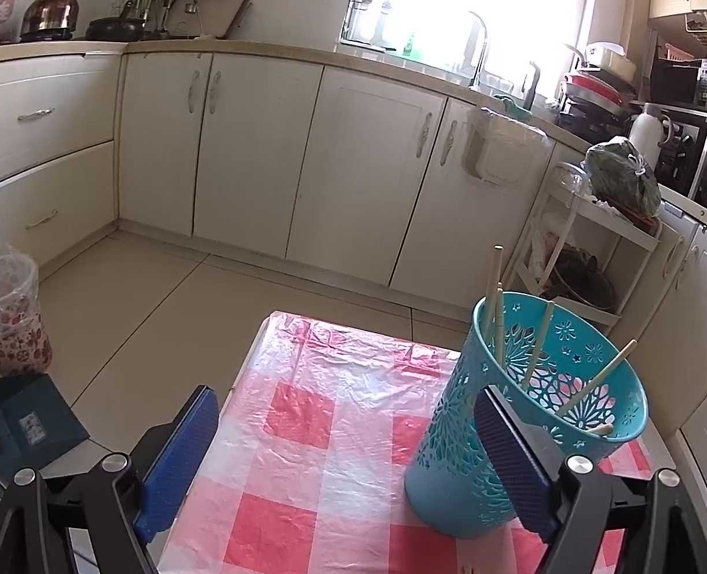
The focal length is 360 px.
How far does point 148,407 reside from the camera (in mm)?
688

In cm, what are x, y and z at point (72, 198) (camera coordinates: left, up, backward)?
(95.7, 30.9, -91.3)

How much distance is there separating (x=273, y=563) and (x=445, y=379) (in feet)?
0.866

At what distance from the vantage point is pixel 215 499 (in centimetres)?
20.0

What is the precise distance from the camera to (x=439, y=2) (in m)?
1.197

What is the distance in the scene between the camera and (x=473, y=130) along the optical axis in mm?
921

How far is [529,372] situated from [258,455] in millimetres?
210

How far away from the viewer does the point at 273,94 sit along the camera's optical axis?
953 millimetres

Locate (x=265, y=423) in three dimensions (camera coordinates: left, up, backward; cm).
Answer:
(7.1, -11.1, -26.9)

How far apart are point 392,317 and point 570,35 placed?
1627 millimetres

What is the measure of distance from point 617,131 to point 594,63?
304 millimetres

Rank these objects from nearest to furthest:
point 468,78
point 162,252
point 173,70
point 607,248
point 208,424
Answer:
point 208,424
point 173,70
point 607,248
point 162,252
point 468,78

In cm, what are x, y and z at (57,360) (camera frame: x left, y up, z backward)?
(77.2, -18.9, -67.7)

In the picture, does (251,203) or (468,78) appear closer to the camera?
(251,203)

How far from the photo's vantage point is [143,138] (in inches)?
41.04

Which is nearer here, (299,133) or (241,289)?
(299,133)

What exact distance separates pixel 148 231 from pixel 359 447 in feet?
4.296

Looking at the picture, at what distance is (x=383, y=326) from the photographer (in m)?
1.181

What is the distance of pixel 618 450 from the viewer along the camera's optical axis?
1.040 feet

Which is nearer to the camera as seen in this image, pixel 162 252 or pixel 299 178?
pixel 299 178

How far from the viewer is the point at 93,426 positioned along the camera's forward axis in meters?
0.587

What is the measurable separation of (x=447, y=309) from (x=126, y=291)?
111.1 centimetres

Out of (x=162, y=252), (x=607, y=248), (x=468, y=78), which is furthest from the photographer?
(x=468, y=78)
